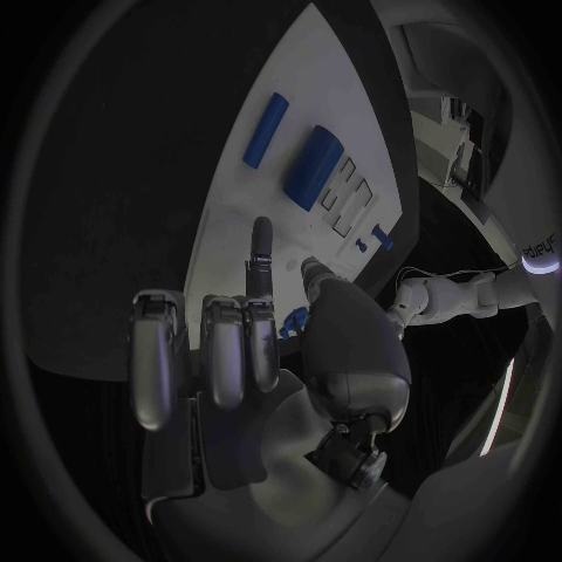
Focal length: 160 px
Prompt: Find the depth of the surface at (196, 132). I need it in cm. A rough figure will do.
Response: 9

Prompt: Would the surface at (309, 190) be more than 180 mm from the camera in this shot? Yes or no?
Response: no

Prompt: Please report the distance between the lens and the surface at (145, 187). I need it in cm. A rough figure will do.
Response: 9

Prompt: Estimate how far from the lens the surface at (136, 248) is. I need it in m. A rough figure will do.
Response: 0.12

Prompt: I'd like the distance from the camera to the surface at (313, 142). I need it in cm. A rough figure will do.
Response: 11

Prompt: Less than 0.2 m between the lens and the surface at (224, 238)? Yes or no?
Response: yes

